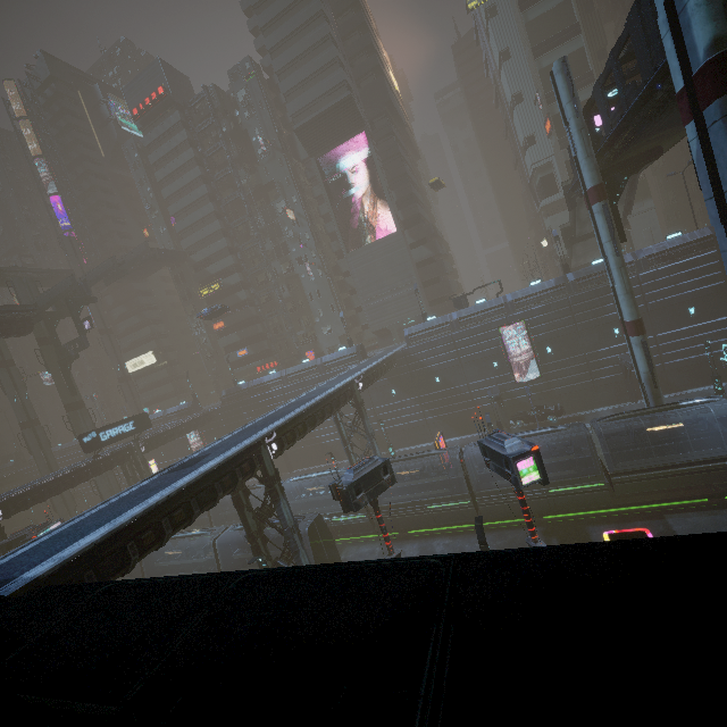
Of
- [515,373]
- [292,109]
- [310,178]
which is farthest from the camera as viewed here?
[310,178]

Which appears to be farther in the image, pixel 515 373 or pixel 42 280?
pixel 42 280

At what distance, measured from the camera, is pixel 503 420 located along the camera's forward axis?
4056 cm

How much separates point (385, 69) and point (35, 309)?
5915 centimetres

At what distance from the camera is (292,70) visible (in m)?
49.6

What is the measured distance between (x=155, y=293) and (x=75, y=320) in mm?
32708

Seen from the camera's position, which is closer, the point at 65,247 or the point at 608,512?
the point at 608,512

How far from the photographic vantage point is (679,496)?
21938mm

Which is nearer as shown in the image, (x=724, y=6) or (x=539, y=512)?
(x=724, y=6)

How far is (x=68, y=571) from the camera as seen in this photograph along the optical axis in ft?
33.5

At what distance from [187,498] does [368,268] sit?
44491mm

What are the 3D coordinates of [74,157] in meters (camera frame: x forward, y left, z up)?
(70.00, 55.67, 39.70)

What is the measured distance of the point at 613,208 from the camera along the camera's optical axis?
938 inches

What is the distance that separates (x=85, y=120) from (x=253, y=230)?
4653 centimetres

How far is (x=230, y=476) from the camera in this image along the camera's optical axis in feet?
54.1

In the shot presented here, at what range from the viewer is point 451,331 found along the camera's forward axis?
138 feet

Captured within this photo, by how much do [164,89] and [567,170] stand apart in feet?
204

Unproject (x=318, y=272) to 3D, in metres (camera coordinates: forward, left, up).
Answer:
(58.66, 7.24, 14.76)

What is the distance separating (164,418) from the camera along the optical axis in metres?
59.6

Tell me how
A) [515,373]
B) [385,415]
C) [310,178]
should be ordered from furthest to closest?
1. [310,178]
2. [385,415]
3. [515,373]

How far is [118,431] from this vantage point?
3953cm

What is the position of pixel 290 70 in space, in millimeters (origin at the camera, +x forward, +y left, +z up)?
(49688, 10015, 39983)

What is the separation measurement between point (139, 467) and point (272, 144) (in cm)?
5023
